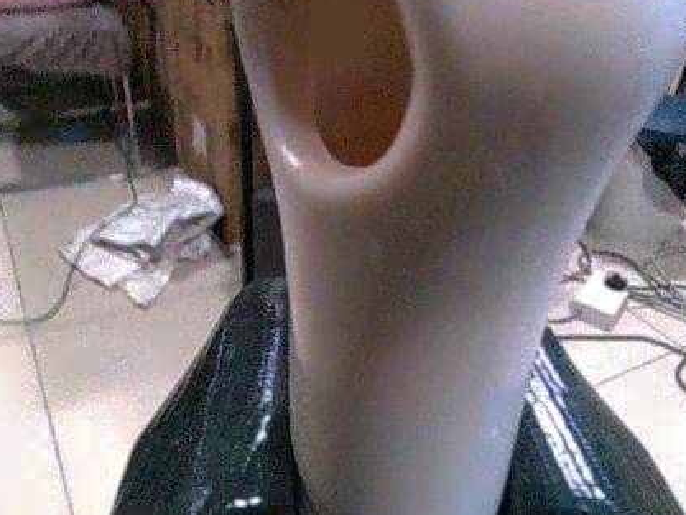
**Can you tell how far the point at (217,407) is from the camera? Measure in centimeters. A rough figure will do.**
6cm

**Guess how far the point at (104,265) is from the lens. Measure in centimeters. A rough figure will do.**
121cm

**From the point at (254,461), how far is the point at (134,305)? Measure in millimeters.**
1154mm

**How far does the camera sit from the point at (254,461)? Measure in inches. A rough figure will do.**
2in

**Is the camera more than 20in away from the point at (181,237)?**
yes

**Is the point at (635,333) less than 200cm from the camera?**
yes

